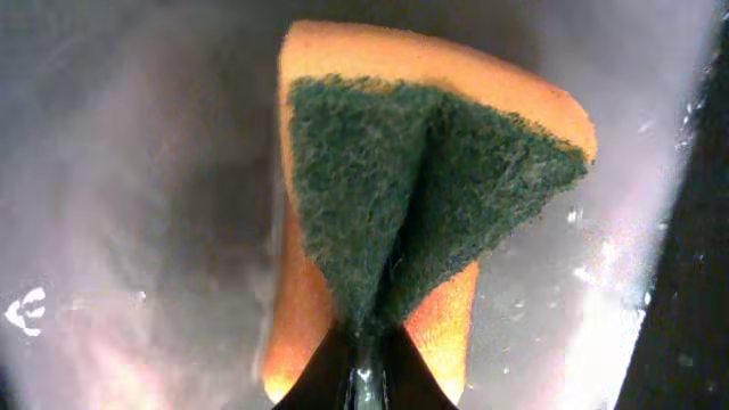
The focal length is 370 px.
Tell me the distance from the viewpoint to point (x=693, y=158). (Unit: cm) Round it. Return JSON.
=> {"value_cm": 10}
For this image, determine the depth of point (x=117, y=193). (Unit: cm) Round it. Return JSON.
=> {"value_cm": 9}
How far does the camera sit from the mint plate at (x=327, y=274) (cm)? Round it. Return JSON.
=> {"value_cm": null}
Camera-to-folded orange-and-green sponge at (x=422, y=194) range (cm)? Round it. Return JSON.
=> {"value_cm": 8}
